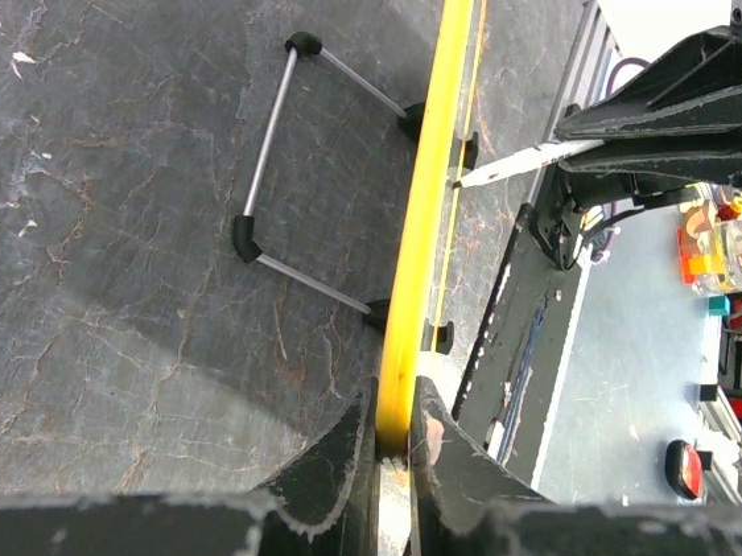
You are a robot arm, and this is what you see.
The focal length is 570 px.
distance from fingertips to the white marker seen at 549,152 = 6.6 inches
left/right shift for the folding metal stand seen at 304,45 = Left: 2.2 inches
